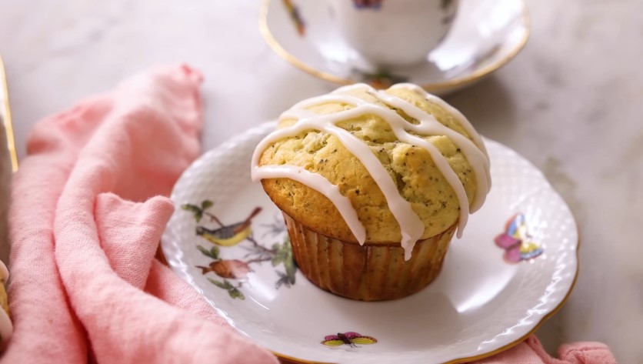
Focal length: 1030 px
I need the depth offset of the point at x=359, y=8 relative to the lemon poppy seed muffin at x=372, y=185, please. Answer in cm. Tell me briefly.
11 cm farther.
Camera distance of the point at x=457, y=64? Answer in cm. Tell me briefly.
Around 49 cm.
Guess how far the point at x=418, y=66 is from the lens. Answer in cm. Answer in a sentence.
The point at x=418, y=66 sits about 48 cm away.
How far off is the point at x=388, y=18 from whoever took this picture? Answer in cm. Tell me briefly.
Looks like 45 cm.
